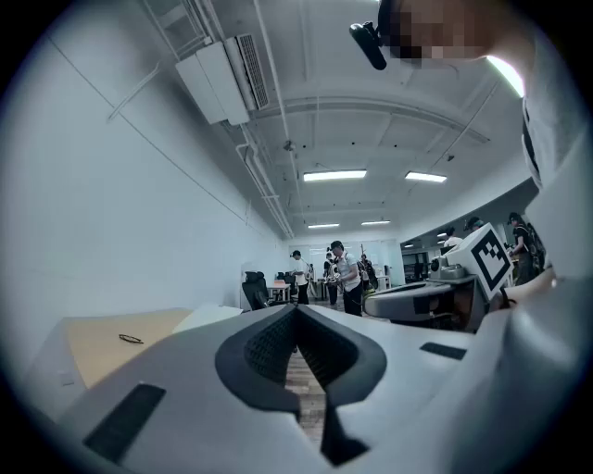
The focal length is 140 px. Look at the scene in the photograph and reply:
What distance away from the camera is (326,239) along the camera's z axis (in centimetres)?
550.4

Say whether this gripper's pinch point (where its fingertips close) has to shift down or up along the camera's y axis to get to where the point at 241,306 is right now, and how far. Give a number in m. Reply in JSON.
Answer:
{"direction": "down", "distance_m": 1.184}

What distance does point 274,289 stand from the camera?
145.46 inches

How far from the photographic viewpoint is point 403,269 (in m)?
4.876

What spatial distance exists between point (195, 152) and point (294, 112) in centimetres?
151.0

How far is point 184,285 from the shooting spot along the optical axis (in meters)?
1.189

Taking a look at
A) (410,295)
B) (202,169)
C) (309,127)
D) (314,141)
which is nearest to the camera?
(410,295)

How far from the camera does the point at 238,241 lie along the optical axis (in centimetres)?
242.7

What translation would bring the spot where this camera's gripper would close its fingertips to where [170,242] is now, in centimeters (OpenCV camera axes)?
(-118.9, -1.3, 96.2)

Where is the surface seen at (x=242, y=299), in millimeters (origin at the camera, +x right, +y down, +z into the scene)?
(-961, 1112, 2315)

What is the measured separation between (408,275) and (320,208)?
463.9 centimetres

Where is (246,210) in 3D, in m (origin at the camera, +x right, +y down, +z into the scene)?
(-1.014, -0.566, 2.797)

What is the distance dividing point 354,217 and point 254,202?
407.9cm

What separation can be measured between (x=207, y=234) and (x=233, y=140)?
163.9 centimetres

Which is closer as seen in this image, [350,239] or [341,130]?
[341,130]

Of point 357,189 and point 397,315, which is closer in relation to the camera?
point 397,315

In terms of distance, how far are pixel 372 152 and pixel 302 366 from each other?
4.155 metres

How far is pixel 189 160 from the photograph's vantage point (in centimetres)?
125.1

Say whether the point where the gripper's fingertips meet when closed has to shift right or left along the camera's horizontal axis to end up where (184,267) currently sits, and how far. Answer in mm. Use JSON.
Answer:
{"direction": "left", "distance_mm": 1160}

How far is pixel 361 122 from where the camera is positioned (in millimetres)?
1952

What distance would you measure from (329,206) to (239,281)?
14.179 ft

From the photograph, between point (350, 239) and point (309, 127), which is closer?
point (309, 127)

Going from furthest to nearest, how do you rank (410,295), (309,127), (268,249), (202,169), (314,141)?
(268,249)
(314,141)
(309,127)
(202,169)
(410,295)

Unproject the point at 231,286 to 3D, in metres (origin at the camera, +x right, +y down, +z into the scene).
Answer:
(-1.032, 0.781, 2.062)

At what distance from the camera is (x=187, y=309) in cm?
104.7

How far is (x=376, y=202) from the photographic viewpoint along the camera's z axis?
200.66 inches

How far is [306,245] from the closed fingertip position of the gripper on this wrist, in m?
5.509
